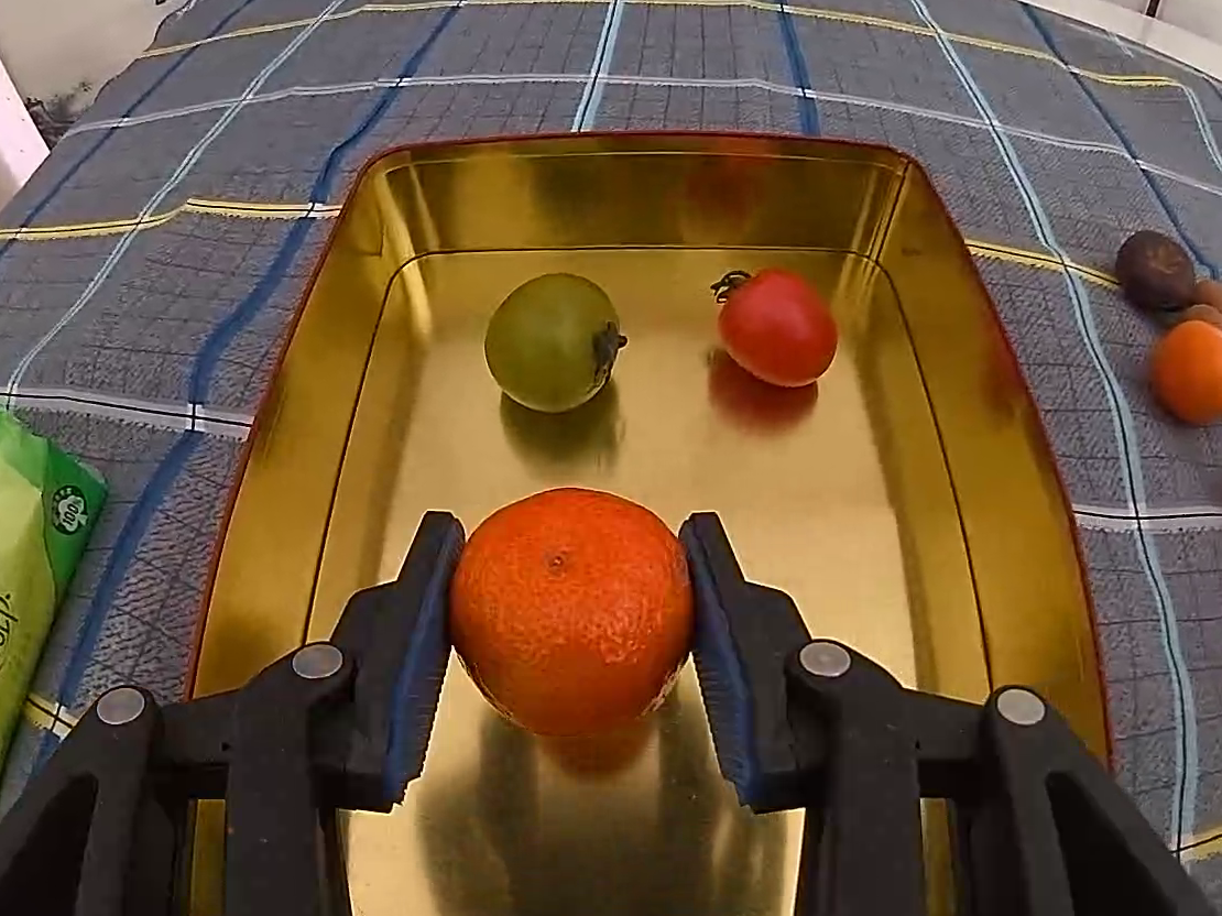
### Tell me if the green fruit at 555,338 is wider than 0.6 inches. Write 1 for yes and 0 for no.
1

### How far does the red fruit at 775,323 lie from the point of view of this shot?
~0.179 meters.

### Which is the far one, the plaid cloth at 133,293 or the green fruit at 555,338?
The plaid cloth.

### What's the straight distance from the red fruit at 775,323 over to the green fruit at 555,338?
~0.060 meters.

